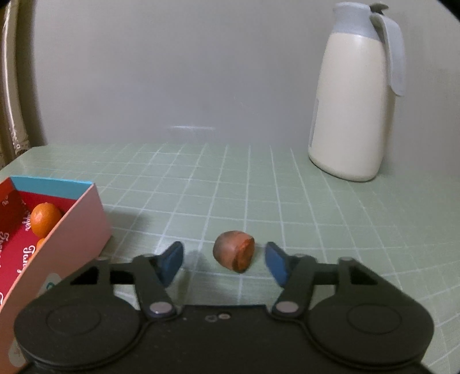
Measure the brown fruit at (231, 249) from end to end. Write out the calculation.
Actual span ~ 3.2 cm
Edges: (214, 243), (253, 257)
Apparent span = sqrt((253 - 214)**2 + (257 - 243)**2) = 41 px
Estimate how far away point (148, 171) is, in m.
0.289
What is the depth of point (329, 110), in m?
0.249
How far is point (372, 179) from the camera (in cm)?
28.3
